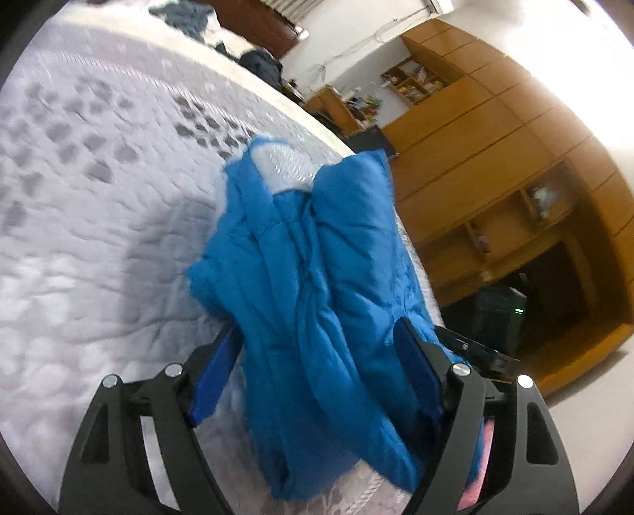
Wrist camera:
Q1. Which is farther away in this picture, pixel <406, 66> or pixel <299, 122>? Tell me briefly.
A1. Pixel <406, 66>, I'd say.

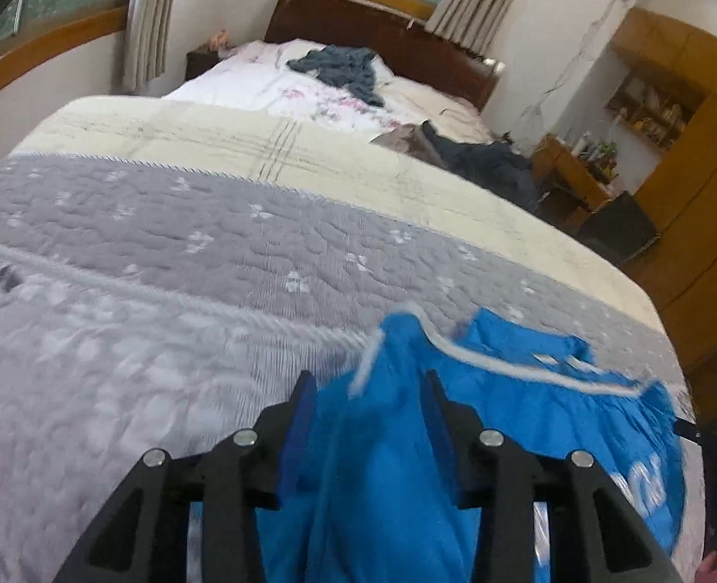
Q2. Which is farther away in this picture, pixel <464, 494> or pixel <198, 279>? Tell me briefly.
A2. Pixel <198, 279>, I'd say.

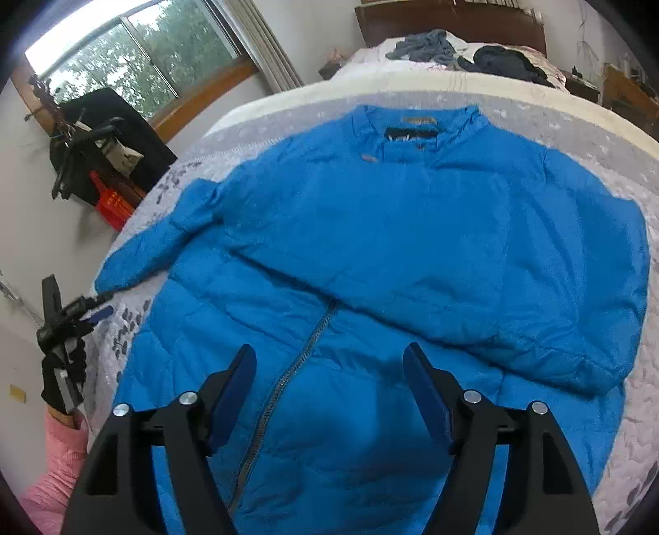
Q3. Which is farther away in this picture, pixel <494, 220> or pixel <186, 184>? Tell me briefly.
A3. Pixel <186, 184>, I'd say.

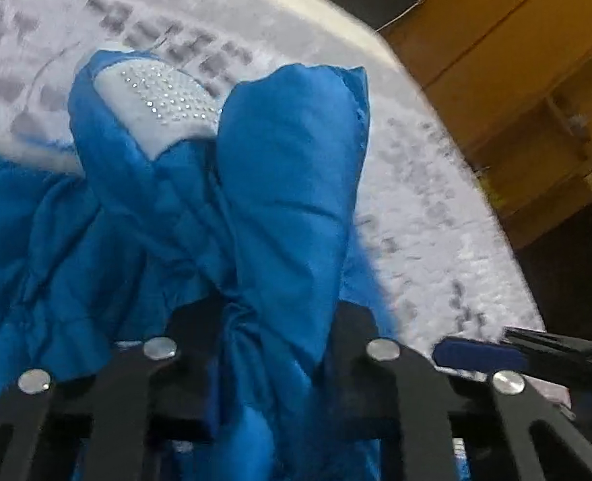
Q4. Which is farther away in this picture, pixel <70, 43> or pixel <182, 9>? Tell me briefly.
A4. Pixel <182, 9>, I'd say.

